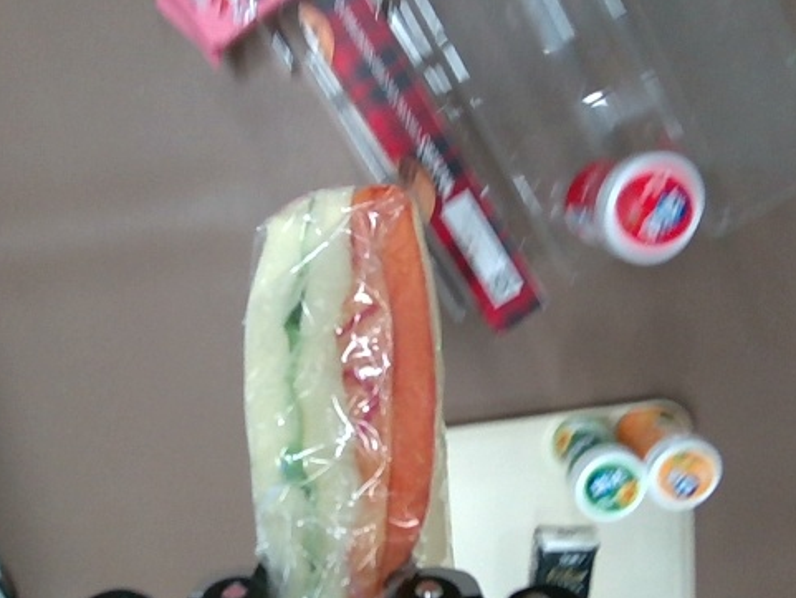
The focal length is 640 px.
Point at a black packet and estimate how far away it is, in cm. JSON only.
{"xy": [565, 557], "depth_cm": 56.3}
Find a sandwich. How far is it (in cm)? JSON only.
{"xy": [345, 449], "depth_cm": 15.1}
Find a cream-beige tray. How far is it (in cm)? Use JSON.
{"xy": [515, 499], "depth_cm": 57.8}
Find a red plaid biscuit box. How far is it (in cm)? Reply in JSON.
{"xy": [424, 168], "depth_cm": 39.8}
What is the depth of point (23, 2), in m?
0.47
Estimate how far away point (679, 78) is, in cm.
48.7
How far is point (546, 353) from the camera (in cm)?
54.6
